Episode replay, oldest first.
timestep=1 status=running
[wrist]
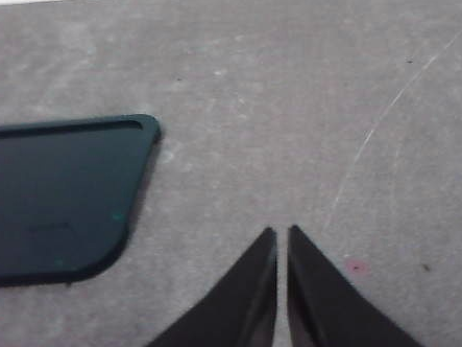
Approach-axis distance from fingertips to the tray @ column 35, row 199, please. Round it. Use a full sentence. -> The approach depth from the fingertips to the tray @ column 35, row 199 is about 17 cm.
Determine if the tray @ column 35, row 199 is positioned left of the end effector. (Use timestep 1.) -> yes
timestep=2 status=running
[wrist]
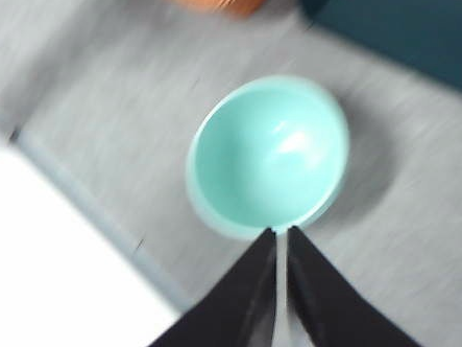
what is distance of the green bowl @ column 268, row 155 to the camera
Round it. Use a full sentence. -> In camera coordinates, the green bowl @ column 268, row 155 has a depth of 38 cm.
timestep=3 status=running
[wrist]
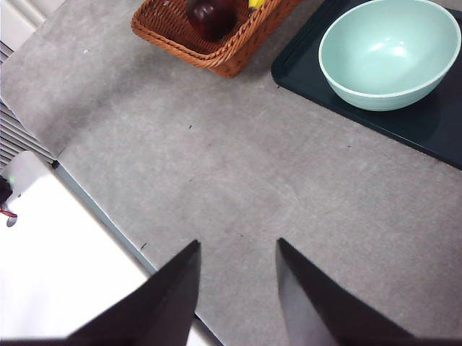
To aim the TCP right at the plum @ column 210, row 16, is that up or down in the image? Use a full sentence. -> The gripper, to aim squarely at the plum @ column 210, row 16, must move in the image up.
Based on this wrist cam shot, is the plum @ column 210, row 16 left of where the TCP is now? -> yes
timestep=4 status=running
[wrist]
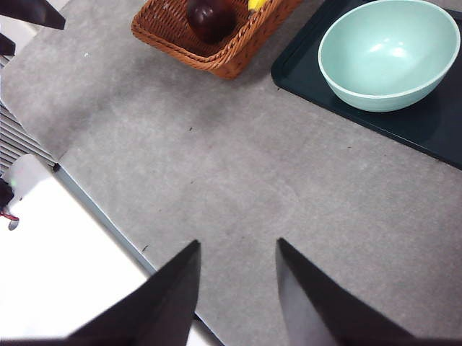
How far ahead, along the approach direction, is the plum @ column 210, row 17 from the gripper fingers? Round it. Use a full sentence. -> In the pointing direction, the distance still to close between the jaws and the plum @ column 210, row 17 is 37 cm.
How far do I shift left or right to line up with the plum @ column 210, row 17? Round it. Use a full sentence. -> Centering the tool tip on the plum @ column 210, row 17 calls for a sideways translation of 3 cm to the left.
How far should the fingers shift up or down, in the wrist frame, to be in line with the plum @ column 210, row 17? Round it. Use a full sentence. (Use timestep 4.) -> In the end effector frame, the vertical misalignment between the approach axis and the plum @ column 210, row 17 is 11 cm up.
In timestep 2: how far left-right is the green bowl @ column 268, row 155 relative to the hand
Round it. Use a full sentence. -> The left/right displacement of the green bowl @ column 268, row 155 relative to the tool tip is 1 cm to the left.
